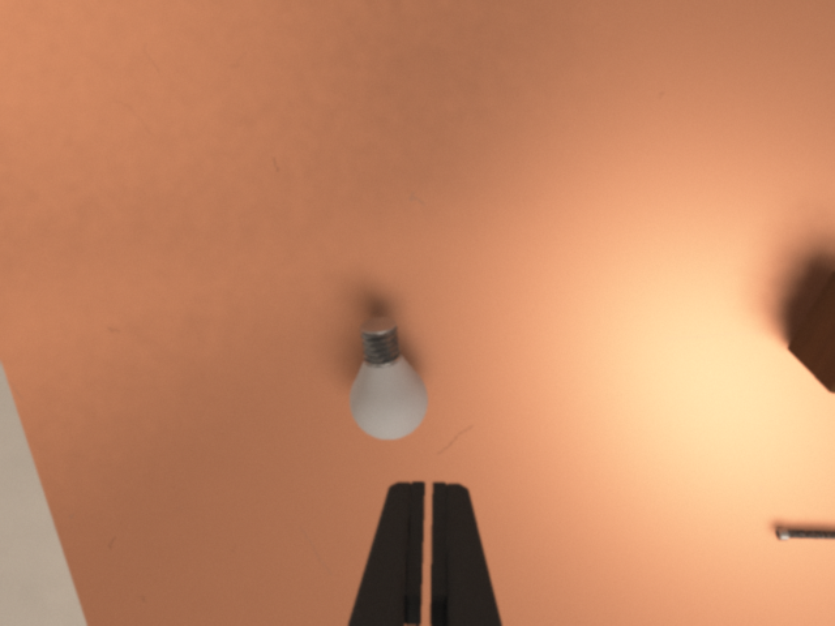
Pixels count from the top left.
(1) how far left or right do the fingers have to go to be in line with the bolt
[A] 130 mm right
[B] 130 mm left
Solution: [A] 130 mm right
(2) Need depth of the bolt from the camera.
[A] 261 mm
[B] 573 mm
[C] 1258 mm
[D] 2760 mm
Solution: [A] 261 mm
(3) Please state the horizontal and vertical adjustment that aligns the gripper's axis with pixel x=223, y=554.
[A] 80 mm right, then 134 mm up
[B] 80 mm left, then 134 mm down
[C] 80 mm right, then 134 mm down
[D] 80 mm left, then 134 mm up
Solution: [B] 80 mm left, then 134 mm down
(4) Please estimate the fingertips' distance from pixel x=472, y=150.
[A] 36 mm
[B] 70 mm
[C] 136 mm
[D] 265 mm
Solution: [C] 136 mm
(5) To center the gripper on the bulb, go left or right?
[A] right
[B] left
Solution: [B] left
